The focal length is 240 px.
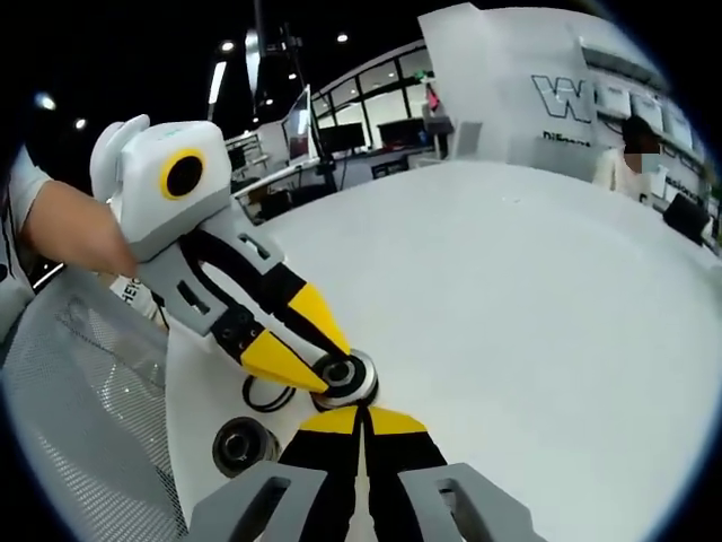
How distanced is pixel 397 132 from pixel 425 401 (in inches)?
107.71

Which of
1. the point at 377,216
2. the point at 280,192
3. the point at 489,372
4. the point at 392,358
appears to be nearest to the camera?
the point at 489,372

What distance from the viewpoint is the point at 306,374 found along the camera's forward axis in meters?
0.116

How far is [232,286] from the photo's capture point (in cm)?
30.3

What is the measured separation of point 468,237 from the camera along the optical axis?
27.8cm

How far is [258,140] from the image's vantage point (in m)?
3.104

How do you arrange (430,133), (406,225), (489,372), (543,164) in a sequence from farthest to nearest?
(430,133) → (543,164) → (406,225) → (489,372)

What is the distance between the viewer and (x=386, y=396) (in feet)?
0.438

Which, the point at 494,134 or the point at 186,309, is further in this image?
the point at 494,134

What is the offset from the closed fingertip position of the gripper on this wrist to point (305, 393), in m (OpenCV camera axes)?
(-0.043, 0.008, 0.020)

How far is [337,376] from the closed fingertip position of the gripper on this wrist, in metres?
0.022

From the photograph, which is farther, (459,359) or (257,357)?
(459,359)

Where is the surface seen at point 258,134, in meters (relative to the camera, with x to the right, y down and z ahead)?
(-1.722, -2.528, 3.074)

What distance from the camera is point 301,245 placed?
1.189 ft

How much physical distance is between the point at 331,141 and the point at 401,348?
2.191 metres

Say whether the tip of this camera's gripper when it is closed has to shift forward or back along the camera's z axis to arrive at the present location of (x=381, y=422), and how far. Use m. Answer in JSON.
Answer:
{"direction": "back", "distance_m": 0.041}

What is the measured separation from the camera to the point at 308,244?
36.0cm

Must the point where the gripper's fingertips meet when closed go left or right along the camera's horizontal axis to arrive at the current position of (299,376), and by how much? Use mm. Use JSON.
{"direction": "left", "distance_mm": 37}

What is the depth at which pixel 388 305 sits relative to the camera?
0.203 m

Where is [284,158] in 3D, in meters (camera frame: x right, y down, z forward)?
(-1.287, -2.125, 3.357)

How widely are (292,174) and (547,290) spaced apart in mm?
606

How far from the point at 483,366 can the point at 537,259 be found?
162 millimetres

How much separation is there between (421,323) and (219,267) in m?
0.149

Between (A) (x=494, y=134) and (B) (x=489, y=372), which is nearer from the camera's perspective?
(B) (x=489, y=372)

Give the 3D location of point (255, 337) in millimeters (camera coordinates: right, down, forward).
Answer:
(-55, 25, 112)

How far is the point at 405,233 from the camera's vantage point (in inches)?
12.63

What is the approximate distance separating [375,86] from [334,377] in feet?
11.661
